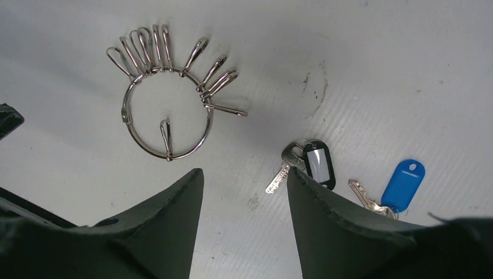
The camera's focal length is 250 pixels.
Counting sideways only, which of the blue tag at (408,175) or the black-tagged key at (317,160) sits farther from the left side of the frame? the blue tag
For someone standing in front of the camera and facing it, is the blue tag at (408,175) to their right or left? left
